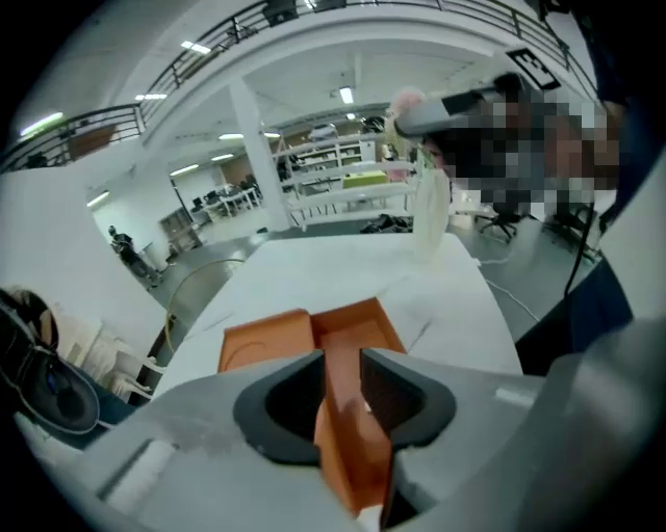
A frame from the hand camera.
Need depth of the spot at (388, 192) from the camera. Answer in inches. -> 79.2 in.
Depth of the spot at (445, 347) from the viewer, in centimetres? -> 20.2 cm.
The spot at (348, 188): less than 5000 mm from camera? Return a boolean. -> True
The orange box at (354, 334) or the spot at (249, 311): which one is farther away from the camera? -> The spot at (249, 311).
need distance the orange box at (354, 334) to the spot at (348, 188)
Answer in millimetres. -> 2858 mm.
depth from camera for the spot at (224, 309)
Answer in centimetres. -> 34.9 cm.
